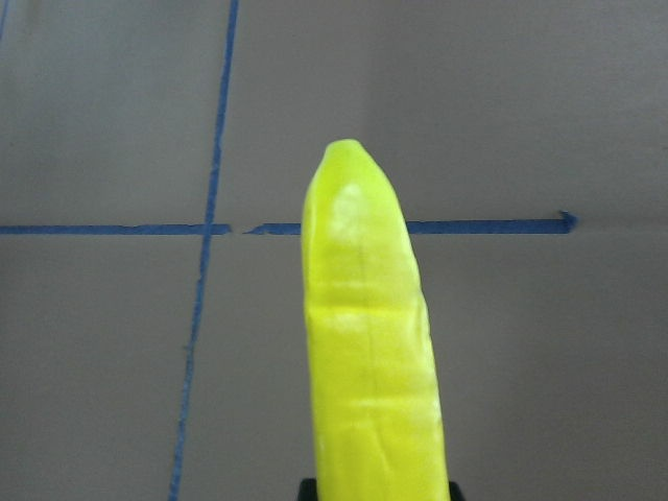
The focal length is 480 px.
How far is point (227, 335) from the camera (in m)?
0.425
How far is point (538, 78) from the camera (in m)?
0.356
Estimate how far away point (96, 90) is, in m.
0.544
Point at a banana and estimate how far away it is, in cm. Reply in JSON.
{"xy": [379, 440], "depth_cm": 11.6}
